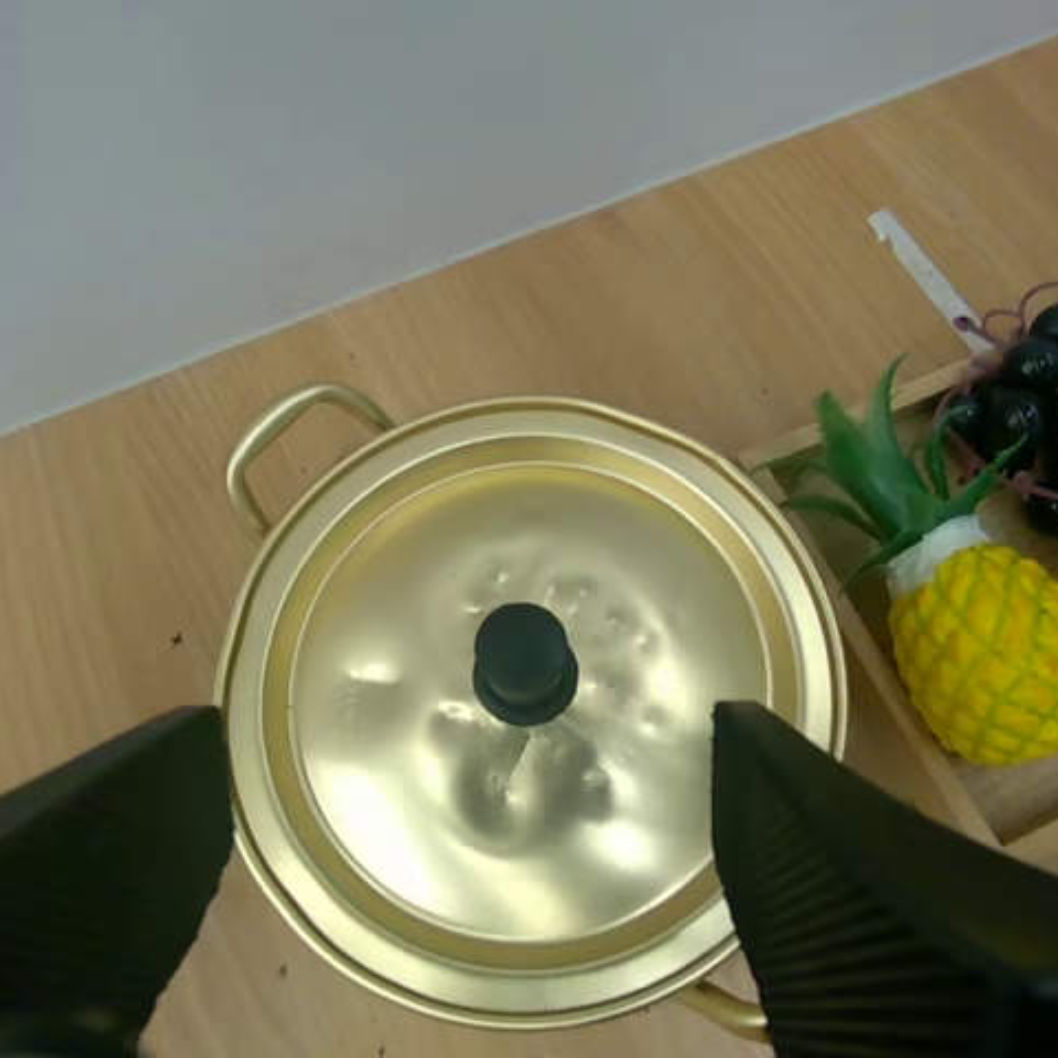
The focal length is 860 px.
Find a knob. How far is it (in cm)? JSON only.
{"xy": [523, 662], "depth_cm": 20.8}
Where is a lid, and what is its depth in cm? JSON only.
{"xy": [569, 730], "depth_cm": 22.4}
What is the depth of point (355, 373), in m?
0.363
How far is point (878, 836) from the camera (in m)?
0.073
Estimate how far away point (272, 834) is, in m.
0.221
